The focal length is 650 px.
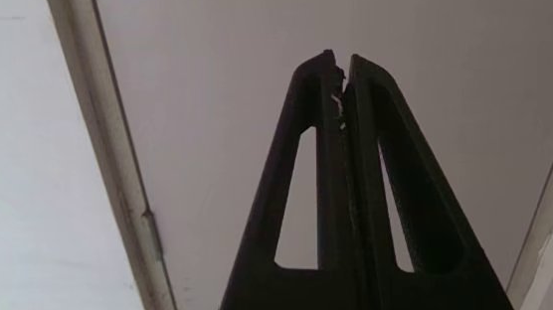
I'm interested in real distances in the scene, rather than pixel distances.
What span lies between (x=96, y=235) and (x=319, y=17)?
0.42 m

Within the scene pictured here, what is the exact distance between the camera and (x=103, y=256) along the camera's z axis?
87.8 centimetres

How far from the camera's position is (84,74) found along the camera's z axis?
0.69 m

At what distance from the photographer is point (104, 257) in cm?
88.2

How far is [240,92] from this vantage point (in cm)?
70.2

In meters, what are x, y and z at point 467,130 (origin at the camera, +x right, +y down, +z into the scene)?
(0.219, -0.029, 0.732)

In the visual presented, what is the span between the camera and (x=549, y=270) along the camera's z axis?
2.884ft

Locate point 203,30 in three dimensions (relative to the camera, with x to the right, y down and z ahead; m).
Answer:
(-0.073, -0.127, 0.645)

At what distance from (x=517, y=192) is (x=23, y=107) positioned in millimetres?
591

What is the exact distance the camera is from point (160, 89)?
704 mm

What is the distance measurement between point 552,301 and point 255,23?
59.6 centimetres

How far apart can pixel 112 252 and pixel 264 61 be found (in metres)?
0.37

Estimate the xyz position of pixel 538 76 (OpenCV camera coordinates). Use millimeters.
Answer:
(278, -84, 672)

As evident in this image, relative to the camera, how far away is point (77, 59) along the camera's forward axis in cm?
66.8

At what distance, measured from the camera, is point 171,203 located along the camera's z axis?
2.768ft

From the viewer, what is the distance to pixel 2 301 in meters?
0.97
